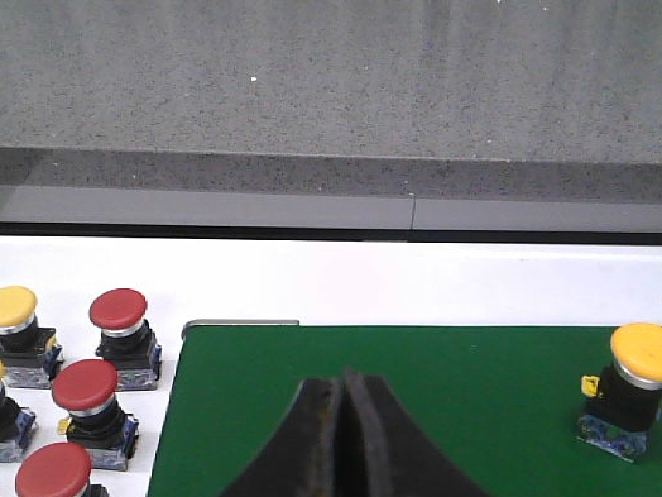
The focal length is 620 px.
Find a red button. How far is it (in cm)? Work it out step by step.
Location: (54, 473)
Opposite edges: (17, 475), (89, 475)
Span in the image = 89 - 17 = 72 px
Physical span: about 3.8 cm
Distance from the camera = focal length * physical span / span in the image = 620 * 3.8 / 72 = 32.7 cm
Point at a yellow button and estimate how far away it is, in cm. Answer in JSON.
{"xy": [649, 350], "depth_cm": 33.1}
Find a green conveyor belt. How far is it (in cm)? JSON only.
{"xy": [493, 392], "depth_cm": 38.5}
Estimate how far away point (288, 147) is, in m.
0.554
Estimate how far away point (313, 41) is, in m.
0.741
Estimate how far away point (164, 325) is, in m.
0.517
